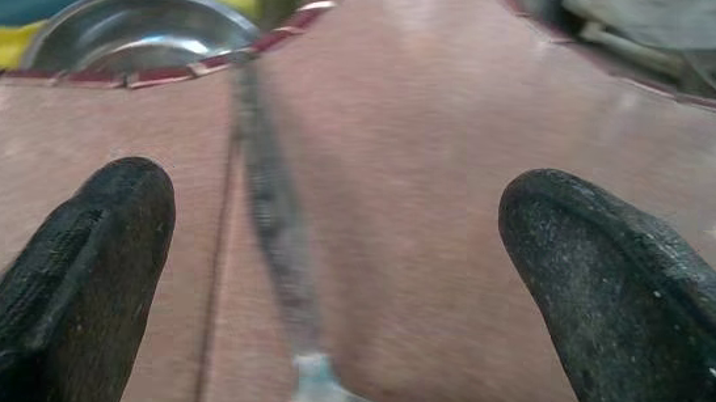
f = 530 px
<question>How broad is the metal utensil handle at pixel (277, 212)? (Unit: mm)</question>
<answer>12 millimeters</answer>
<question>Compute the depth of the metal utensil handle at pixel (277, 212) in camera coordinates. (Unit: mm)</question>
<answer>132 millimeters</answer>
<question>How far are the steel bowl at pixel (131, 29) and the metal utensil handle at pixel (277, 212) from each other? (Unit: mm)</question>
<answer>228 millimeters</answer>
<question>Can you tell how far the steel bowl at pixel (131, 29) is from the camera? (Unit: mm)</question>
<answer>319 millimeters</answer>
